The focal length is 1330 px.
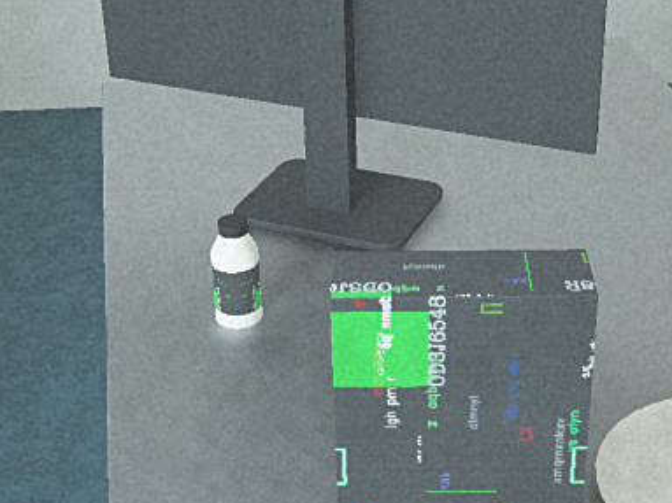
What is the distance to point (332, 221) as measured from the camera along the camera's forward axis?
156.1cm

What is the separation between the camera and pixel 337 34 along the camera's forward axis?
4.805ft

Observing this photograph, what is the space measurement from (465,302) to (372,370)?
0.080 meters

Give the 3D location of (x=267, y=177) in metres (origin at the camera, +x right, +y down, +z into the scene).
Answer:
(-0.085, -0.092, 1.663)

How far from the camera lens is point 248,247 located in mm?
1357

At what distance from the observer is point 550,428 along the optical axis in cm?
90.6

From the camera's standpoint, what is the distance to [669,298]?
1.415m

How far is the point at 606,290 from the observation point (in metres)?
1.434

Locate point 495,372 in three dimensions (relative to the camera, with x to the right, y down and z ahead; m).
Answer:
(0.106, 0.080, 0.884)

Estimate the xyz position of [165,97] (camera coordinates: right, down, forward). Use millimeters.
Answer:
(-245, -222, 1914)

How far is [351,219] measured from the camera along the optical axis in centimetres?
156.3

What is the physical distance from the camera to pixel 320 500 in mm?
1157

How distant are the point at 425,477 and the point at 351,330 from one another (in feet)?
0.433

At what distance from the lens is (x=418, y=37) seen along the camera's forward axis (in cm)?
145.5

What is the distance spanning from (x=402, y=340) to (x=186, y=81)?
819mm
